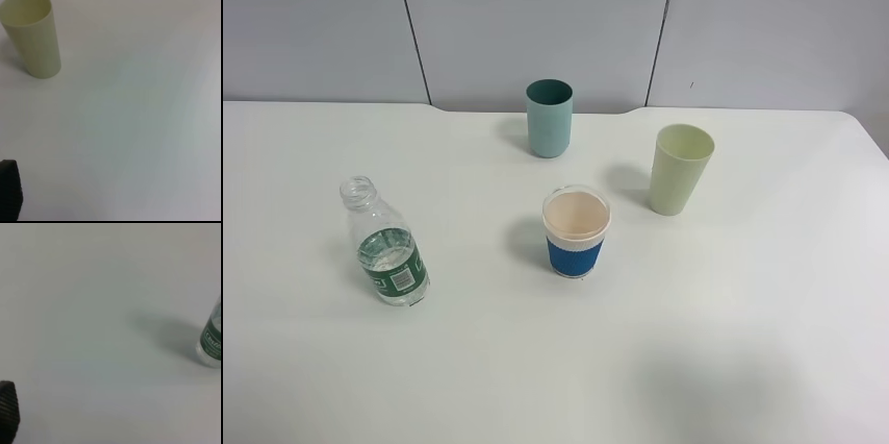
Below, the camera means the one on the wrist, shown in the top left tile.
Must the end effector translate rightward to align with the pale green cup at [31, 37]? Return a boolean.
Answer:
False
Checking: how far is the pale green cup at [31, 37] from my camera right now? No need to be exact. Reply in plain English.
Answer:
Estimated at 38 cm.
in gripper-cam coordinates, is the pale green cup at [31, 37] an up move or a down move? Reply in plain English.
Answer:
Move up in the image.
